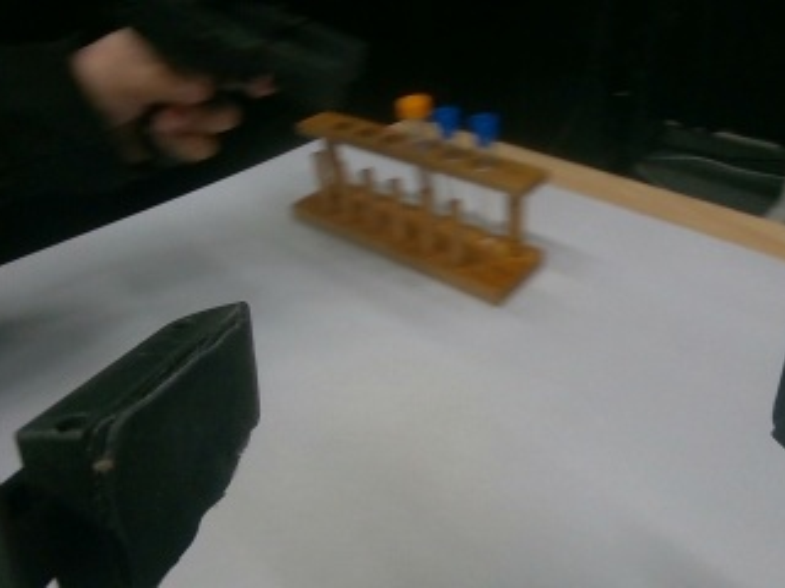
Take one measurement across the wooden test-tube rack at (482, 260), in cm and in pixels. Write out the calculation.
True size ~ 10.0 cm
Edge pixels: (400, 261), (434, 140)
Size in pixels = sqrt((434 - 400)**2 + (261 - 140)**2) = 126 px
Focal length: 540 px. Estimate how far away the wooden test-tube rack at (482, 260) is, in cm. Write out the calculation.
Distance = focal length * true size / size in pixels = 540 * 10.0 / 126 = 42.9 cm
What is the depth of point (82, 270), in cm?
46.1
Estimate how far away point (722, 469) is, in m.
0.287
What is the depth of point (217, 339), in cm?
7.5
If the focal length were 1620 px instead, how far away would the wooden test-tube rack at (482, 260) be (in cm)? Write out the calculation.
Distance = focal length * true size / size in pixels = 1620 * 10.0 / 126 = 128.6 cm
